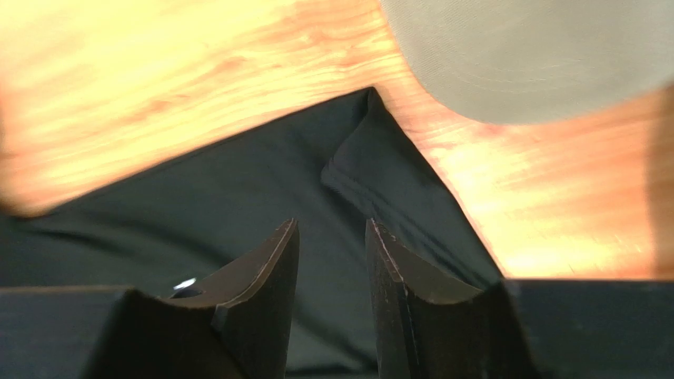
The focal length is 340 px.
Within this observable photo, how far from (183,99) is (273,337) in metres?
0.195

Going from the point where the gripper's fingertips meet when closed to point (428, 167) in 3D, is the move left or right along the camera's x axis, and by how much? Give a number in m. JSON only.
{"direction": "right", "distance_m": 0.062}

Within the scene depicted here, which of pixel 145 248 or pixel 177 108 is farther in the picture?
pixel 145 248

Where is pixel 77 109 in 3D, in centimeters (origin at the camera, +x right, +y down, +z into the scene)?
(-18.7, -5.8, 24.6)

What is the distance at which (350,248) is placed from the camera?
243mm

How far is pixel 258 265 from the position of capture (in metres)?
0.093

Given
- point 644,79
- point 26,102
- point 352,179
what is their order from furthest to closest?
1. point 26,102
2. point 352,179
3. point 644,79

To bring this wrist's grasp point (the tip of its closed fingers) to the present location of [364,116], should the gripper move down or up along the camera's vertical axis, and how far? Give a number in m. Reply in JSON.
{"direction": "up", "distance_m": 0.063}

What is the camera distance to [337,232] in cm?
24.1

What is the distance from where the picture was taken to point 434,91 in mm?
193

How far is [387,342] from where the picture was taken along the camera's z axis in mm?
86

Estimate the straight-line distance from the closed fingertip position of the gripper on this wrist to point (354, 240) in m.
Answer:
0.095

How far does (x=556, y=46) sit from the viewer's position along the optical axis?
0.158 meters

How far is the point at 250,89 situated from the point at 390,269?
0.173 meters

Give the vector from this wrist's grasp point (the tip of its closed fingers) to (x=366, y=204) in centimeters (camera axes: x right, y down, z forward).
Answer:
(2.4, -0.6, 8.2)

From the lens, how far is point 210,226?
0.840ft

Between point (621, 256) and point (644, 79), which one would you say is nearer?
point (644, 79)

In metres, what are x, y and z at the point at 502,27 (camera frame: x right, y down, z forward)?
(0.083, -0.079, 0.164)

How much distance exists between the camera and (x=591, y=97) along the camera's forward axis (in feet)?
0.519

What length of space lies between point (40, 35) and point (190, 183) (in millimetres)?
143

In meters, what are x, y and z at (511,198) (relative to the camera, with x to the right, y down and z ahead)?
(0.114, 0.006, 0.216)

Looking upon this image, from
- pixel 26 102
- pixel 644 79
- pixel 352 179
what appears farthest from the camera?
pixel 26 102

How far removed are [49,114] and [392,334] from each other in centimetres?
29.8

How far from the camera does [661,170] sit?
0.645 feet

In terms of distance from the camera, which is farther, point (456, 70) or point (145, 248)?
point (145, 248)

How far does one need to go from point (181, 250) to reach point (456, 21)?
0.805 feet

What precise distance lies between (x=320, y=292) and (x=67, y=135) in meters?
0.226
